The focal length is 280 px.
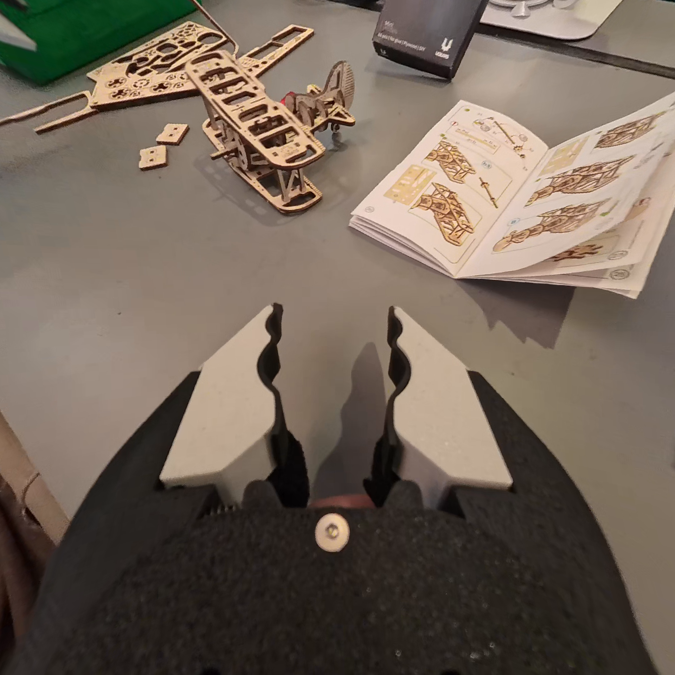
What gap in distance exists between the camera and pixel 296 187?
9.21 inches

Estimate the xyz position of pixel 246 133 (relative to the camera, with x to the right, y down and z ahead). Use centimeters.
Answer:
(-6.2, -13.9, 19.3)

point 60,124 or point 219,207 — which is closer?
point 219,207

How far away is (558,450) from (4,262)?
40.8cm

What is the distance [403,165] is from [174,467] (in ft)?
0.803

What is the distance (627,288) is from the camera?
0.130m

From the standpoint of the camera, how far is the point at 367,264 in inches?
8.05

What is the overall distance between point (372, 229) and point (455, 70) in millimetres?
227

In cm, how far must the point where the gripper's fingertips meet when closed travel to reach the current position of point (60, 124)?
40.3

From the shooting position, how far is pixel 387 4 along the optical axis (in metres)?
0.285

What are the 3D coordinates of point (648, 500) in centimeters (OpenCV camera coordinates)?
(14.6, 7.7, 13.3)

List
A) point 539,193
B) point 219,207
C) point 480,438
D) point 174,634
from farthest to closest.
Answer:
point 219,207 > point 539,193 > point 480,438 > point 174,634

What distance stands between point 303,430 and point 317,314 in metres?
0.075

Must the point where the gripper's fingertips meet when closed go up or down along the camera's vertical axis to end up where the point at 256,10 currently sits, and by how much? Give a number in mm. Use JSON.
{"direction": "up", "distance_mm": 462}

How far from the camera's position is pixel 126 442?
70mm

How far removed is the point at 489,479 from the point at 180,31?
61.0 cm

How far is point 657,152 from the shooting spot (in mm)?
142

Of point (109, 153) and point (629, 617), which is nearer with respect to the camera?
point (629, 617)

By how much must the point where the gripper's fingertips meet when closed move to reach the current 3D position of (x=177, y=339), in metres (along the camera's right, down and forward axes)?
(-0.106, 0.016, 0.036)

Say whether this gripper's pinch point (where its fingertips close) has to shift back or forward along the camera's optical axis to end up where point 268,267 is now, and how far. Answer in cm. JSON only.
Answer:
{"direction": "forward", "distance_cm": 5.7}

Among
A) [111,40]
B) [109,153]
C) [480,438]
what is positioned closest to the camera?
[480,438]

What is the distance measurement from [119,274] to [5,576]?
18.8 centimetres

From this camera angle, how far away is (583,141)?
20.7 cm

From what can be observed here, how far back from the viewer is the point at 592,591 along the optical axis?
0.046 meters

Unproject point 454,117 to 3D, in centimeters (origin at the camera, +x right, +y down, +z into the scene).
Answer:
(9.9, -18.6, 24.0)

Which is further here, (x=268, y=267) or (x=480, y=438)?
(x=268, y=267)

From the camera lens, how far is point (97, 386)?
0.177m
